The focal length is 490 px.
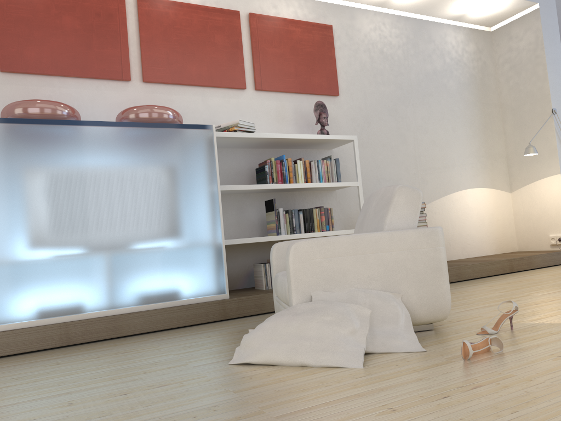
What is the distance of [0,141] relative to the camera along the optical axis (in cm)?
321

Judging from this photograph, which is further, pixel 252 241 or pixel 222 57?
pixel 222 57

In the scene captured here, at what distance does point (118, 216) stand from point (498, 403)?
2767 mm

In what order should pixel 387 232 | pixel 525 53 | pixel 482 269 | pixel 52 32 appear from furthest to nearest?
1. pixel 525 53
2. pixel 482 269
3. pixel 52 32
4. pixel 387 232

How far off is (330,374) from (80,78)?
3.36m

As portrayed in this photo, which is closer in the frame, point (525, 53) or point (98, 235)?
point (98, 235)

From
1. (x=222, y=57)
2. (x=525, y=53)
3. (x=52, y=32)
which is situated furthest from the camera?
(x=525, y=53)

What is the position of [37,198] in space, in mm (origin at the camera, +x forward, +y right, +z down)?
(3278, -1639, -83)

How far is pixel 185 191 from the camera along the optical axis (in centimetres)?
375

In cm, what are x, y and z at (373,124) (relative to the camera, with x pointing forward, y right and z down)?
(555, 107, -99)

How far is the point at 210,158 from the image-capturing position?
388cm

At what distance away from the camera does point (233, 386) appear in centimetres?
199

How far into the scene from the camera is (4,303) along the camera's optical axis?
313cm

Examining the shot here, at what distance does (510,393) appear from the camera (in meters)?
1.62

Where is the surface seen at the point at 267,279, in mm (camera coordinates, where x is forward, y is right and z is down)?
(4303, -119, 614)

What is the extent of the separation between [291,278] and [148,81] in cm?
267

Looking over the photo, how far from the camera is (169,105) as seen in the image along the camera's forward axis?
4464 millimetres

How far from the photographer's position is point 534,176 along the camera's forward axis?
6.21 m

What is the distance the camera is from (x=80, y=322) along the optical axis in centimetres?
330

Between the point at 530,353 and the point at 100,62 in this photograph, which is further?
the point at 100,62

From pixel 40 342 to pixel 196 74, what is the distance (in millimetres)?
2676

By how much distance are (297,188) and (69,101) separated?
209 centimetres

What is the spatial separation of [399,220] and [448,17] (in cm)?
451
